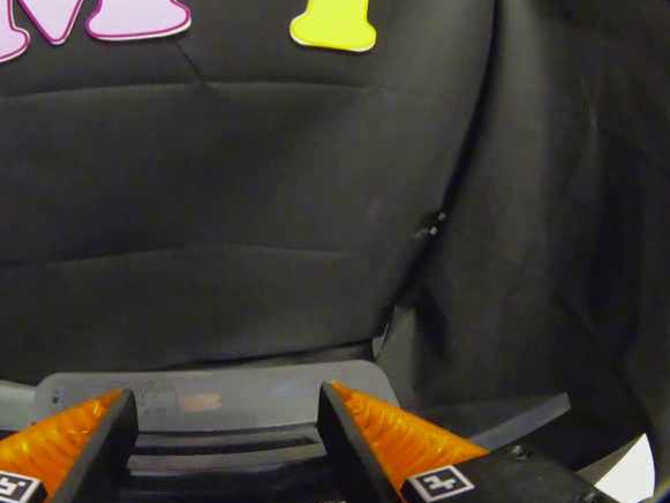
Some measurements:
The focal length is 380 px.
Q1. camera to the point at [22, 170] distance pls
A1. 42.6 cm from the camera.

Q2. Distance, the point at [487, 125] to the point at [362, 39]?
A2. Roughly 32.5 cm.

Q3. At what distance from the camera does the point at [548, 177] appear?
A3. Depth: 62.6 cm.

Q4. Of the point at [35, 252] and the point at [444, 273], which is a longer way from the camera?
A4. That would be the point at [444, 273].

